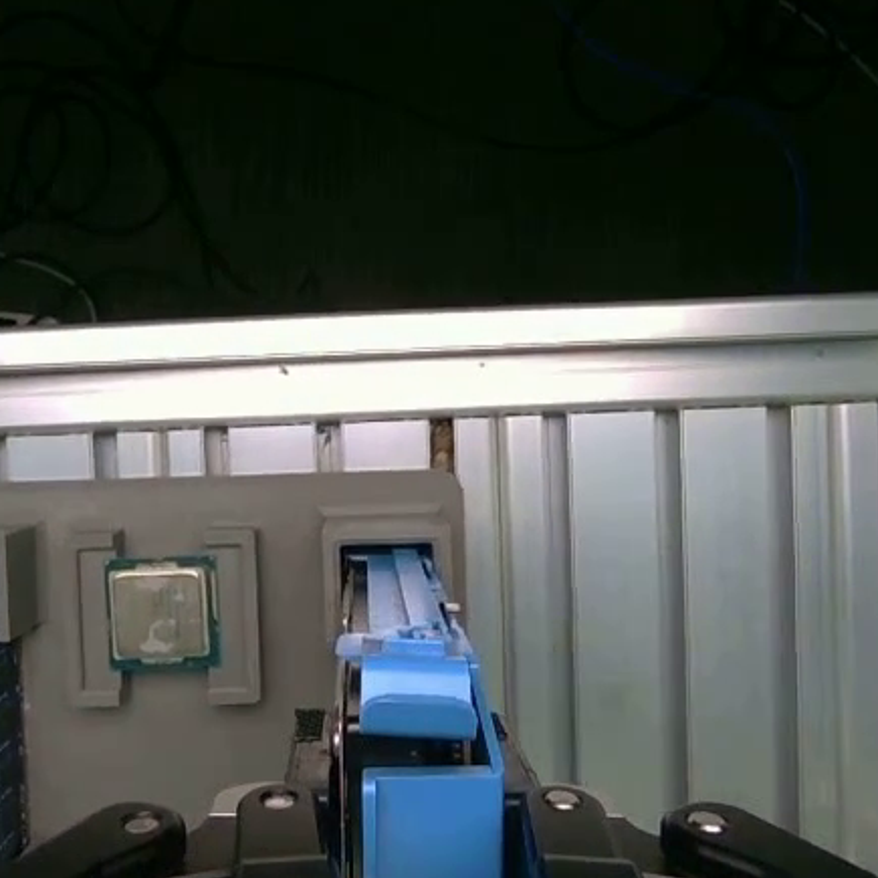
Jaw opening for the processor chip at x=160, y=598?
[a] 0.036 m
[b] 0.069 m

a

